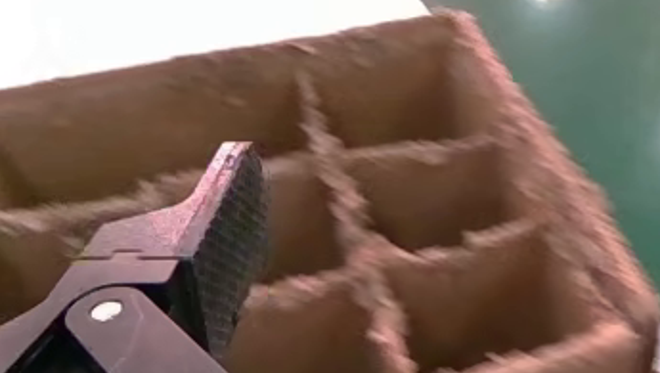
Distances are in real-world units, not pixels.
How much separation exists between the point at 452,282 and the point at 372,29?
0.587 ft

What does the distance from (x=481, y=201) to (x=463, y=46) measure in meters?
0.098

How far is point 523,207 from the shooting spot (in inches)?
17.02

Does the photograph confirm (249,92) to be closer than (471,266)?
No

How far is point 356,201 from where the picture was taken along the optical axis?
16.97 inches

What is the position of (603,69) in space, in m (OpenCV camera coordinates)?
(0.696, -0.296, 2.038)

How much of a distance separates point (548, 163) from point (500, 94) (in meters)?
0.068

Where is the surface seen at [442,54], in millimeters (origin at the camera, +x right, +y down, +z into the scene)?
(72, -83, 520)

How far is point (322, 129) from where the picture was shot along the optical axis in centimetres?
48.4

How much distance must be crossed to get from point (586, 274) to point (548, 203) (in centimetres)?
4.8

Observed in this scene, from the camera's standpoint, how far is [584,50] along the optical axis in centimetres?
211.0

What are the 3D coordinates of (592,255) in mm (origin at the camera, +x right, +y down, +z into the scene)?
(114, 30, 352)

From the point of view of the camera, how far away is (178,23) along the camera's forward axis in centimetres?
104.2

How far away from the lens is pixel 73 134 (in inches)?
20.26

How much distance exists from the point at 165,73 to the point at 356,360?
20.6 cm

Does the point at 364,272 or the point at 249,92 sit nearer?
the point at 364,272

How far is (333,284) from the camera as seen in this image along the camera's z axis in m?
0.386

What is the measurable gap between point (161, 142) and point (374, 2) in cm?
55.8

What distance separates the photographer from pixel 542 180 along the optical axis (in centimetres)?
40.0

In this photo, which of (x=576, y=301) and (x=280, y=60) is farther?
(x=280, y=60)

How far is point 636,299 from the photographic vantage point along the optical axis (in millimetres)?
320
